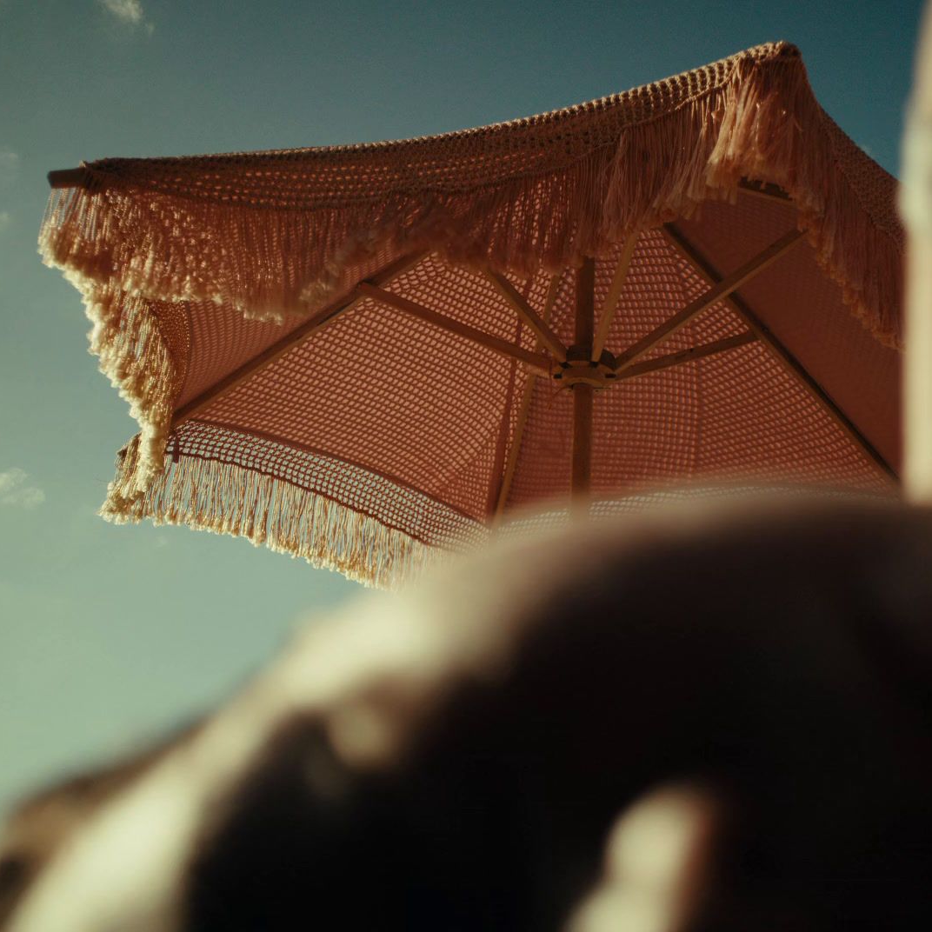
which nearer pixel (612, 166) or the umbrella pole @ (582, 389) ... Pixel (612, 166)
line length the umbrella rib @ (779, 349) to the umbrella pole @ (582, 389) ... 2.2 feet
depth of pixel (864, 757) ... 3.9 feet
nearest to cam (pixel (502, 481)|pixel (670, 121)) ... Pixel (670, 121)
real distance pixel (502, 481) to pixel (670, 121) ... 5.2 feet
the umbrella rib @ (779, 349) observed depth ... 12.0 feet
pixel (864, 757) distance from pixel (612, 166) ... 5.2 feet
